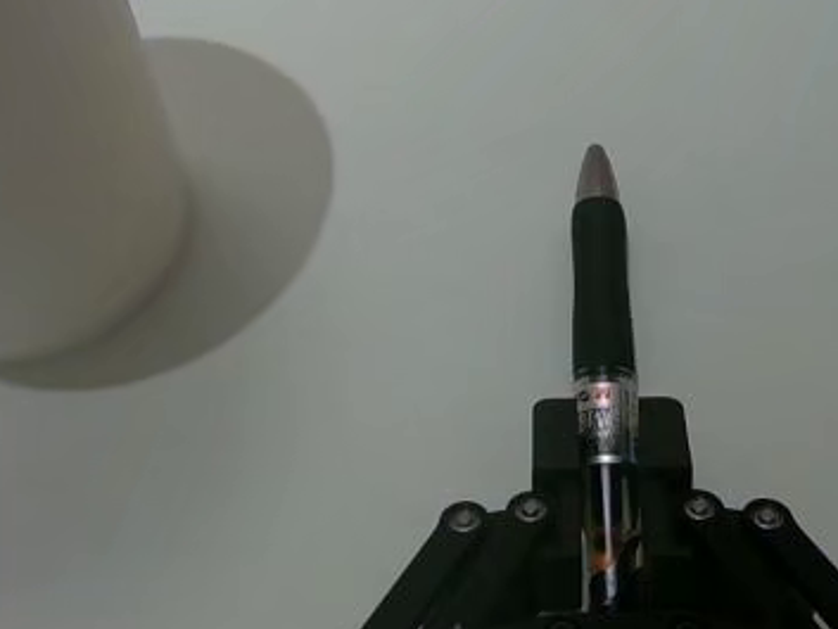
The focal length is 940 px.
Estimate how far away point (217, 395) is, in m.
0.188
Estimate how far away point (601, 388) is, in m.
0.166
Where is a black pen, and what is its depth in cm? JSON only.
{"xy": [599, 229], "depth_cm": 19.3}
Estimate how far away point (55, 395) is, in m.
0.187
